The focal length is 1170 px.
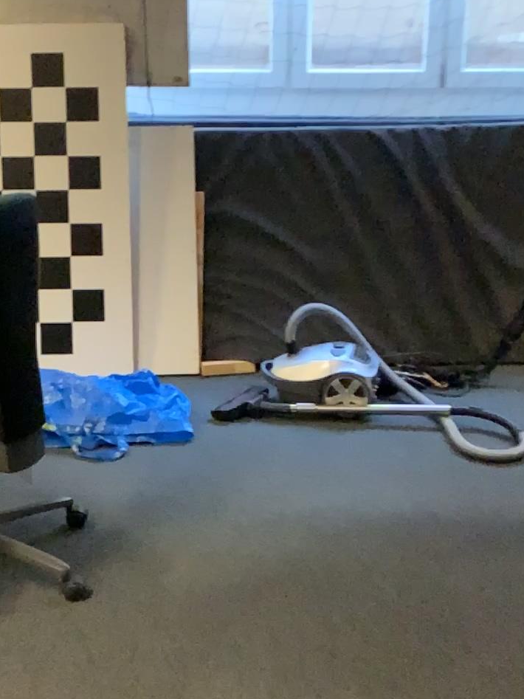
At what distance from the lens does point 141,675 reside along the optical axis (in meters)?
2.53

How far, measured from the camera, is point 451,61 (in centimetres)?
476

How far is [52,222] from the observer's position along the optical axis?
4229mm

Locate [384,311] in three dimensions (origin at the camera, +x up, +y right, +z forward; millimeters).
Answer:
(145, 464, 4440)

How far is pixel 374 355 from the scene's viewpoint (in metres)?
4.40

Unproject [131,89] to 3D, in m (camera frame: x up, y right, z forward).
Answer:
(0.94, -0.48, 4.26)

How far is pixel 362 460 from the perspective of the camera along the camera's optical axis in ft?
11.9

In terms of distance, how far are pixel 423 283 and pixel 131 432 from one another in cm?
134

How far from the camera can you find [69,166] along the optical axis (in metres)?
4.24

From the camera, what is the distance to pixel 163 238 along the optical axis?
4.35m

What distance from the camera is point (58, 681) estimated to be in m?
2.50

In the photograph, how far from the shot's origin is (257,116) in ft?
14.8

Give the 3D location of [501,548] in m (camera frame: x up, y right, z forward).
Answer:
(-0.52, 0.63, 3.08)
